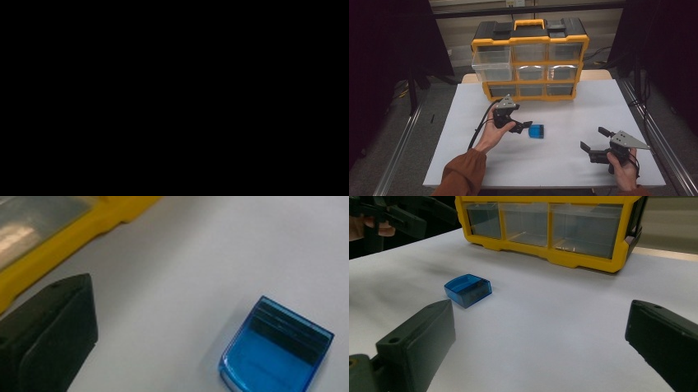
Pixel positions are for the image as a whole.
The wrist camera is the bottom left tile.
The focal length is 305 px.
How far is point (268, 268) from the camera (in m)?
0.242
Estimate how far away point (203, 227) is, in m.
0.272
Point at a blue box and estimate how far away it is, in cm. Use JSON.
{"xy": [276, 355], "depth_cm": 17.8}
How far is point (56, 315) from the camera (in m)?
0.071
